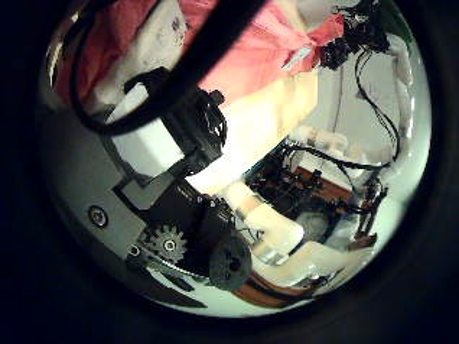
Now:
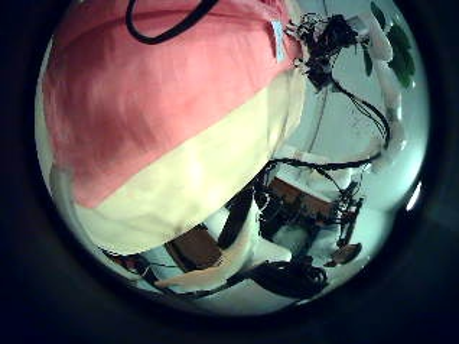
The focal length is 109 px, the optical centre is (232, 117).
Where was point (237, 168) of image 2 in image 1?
[249, 138]
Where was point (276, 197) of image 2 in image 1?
[292, 175]
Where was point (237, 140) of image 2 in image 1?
[245, 111]
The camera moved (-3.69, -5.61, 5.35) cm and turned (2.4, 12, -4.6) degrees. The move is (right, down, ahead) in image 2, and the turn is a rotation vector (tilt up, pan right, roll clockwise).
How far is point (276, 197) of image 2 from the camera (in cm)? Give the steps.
In image 1: (292, 175)
Lens distortion: too large to triangulate
Estimated depth ≈ 39.4 cm
